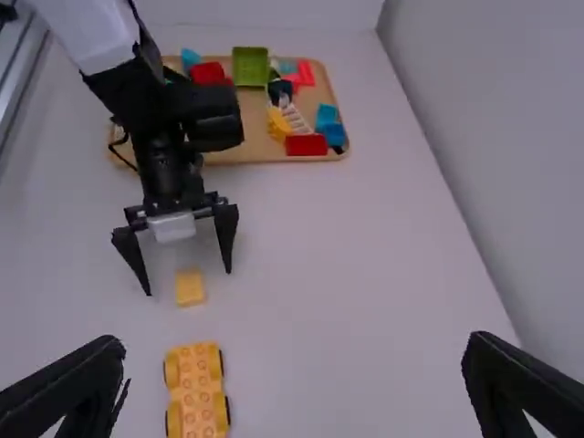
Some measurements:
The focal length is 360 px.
> Am I right that the surface at (338,55) is closer to the camera than the red block at (306,145), or not? Answer yes or no.
no
> Am I right that the wooden tray at (264,153) is closer to the camera than the surface at (274,339), or not? Answer yes or no.
no
> Am I right that the surface at (259,317) is closer to the camera than the surface at (111,93), or not? Answer yes or no.
no
> Estimate depth: the surface at (542,186).
445 mm
> Give me the range from the camera to the surface at (170,314).
420 mm
